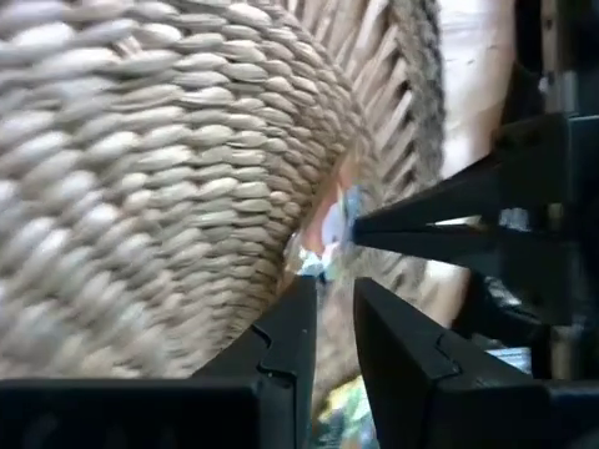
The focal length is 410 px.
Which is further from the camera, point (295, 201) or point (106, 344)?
point (295, 201)

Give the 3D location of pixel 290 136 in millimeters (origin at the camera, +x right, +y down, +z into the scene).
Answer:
(-3, -25, 116)

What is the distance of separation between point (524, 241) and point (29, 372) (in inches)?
6.02

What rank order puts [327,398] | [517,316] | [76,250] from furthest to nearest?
1. [517,316]
2. [327,398]
3. [76,250]

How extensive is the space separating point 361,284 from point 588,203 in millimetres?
96

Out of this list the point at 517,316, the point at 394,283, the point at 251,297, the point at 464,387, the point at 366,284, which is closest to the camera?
the point at 464,387

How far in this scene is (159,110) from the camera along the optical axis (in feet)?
0.27

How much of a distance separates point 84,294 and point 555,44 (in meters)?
0.17

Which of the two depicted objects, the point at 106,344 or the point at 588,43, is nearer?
the point at 106,344

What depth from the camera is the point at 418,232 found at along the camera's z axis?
0.17 metres

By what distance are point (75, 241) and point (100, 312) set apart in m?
0.02

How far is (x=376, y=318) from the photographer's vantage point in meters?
0.08

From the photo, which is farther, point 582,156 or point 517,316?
point 517,316

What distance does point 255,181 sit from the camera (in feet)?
0.36

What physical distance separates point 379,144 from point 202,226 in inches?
3.55

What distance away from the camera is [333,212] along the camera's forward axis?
14.1 cm

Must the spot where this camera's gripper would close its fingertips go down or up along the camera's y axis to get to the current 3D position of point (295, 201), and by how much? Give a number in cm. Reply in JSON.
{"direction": "up", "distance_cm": 2.7}

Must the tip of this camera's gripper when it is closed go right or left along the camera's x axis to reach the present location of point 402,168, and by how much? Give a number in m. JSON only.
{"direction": "right", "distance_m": 0.035}

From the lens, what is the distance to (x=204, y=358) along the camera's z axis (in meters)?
0.11

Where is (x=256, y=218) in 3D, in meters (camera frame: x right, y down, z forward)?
(-0.012, -0.002, 0.112)

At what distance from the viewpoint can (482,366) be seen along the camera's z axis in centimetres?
6.1

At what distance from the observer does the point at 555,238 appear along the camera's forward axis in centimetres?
14.2

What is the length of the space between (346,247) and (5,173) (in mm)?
119

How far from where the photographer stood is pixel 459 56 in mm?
217

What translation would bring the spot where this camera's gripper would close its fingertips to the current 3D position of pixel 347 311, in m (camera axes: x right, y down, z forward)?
(0.010, 0.019, 0.073)

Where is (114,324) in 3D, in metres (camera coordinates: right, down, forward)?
(-0.040, 0.022, 0.087)

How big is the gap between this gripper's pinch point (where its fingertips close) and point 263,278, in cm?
2.6
